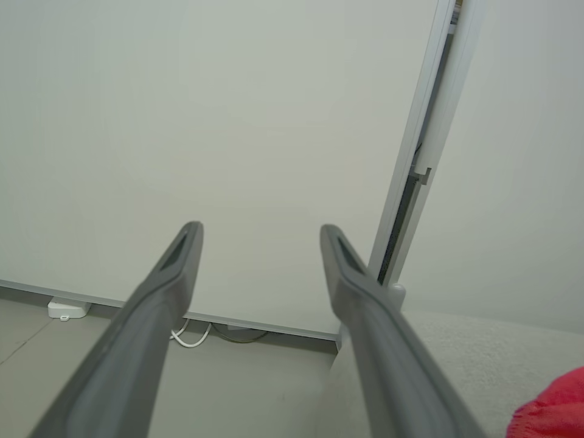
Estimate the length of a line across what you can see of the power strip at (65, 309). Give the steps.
True span ~ 10.0 cm
Endpoints: (47, 306), (86, 314)
Span in the image = sqrt((86 - 47)**2 + (314 - 306)**2) = 40 px
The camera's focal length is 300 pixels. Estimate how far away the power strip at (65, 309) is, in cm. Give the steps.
Depth = focal length * true span / span in the image = 300 * 10.0 / 40 = 75.0 cm
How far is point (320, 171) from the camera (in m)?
0.585
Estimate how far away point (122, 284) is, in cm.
72.0
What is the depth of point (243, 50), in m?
0.523
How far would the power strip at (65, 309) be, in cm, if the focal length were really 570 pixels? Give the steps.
Depth = focal length * true span / span in the image = 570 * 10.0 / 40 = 142.5 cm
